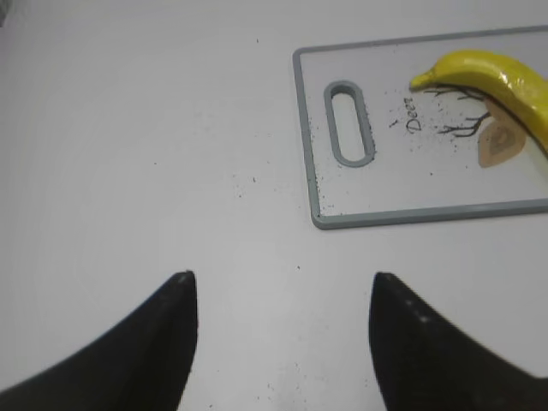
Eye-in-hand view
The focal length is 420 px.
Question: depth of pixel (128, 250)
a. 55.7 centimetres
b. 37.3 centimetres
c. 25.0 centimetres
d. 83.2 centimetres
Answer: b. 37.3 centimetres

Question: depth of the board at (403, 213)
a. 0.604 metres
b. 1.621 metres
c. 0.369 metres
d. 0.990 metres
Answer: c. 0.369 metres

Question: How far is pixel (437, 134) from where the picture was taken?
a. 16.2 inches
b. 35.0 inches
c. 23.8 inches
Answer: a. 16.2 inches

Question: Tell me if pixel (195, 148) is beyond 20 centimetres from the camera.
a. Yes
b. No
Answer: a. Yes

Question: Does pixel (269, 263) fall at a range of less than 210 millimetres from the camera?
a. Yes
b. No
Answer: b. No

